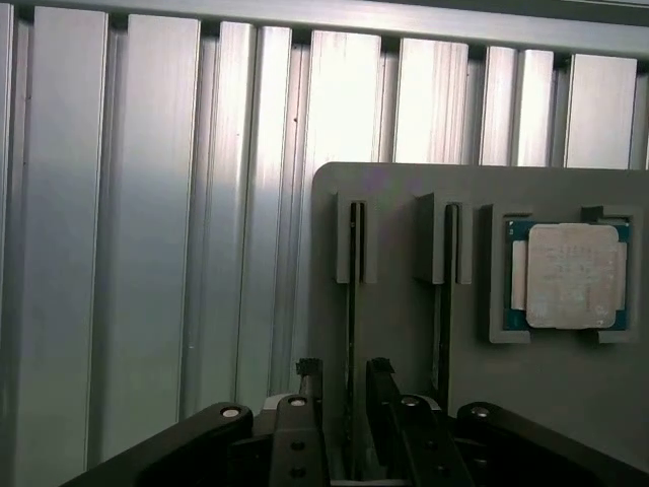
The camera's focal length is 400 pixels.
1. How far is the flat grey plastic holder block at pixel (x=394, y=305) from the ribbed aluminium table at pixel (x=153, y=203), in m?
Looks like 0.114m.
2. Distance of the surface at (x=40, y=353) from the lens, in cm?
About 17.3cm from the camera.
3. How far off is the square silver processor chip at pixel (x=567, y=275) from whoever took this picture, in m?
Approximately 0.162m.
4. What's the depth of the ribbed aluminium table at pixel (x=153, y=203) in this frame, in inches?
Roughly 6.9in.
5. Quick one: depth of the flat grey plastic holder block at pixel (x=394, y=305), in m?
It's roughly 0.173m from the lens.
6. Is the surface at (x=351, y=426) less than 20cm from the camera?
yes
